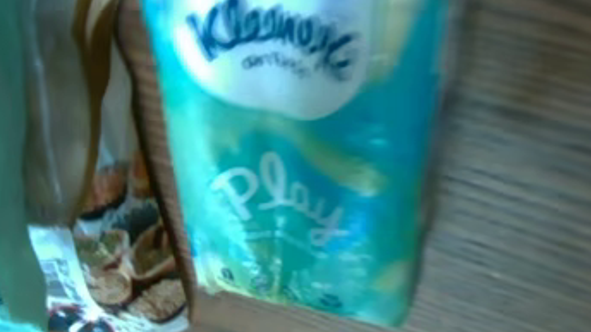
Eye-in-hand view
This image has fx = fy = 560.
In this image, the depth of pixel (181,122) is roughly 0.106 meters.
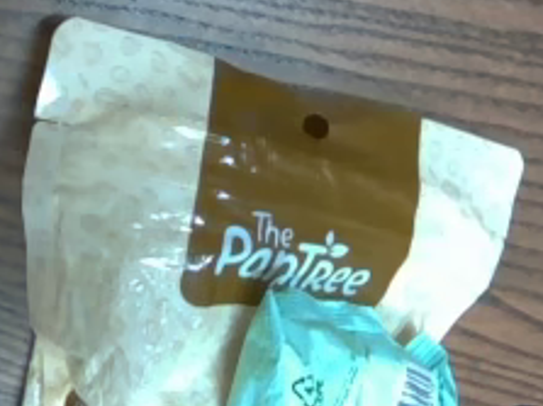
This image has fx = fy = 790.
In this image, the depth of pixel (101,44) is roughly 0.196 meters.
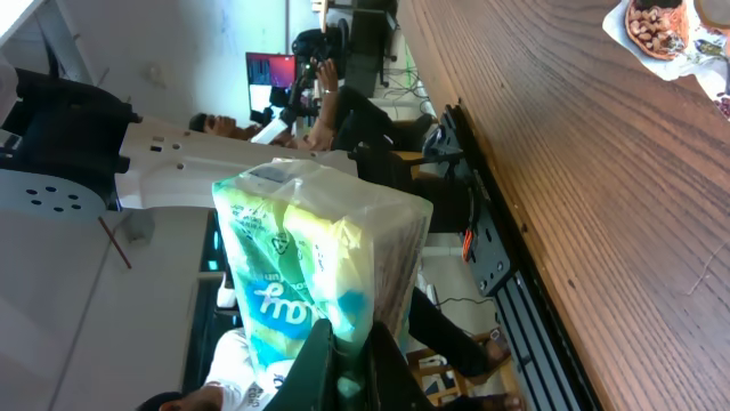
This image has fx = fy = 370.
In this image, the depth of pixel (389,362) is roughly 0.070 meters.
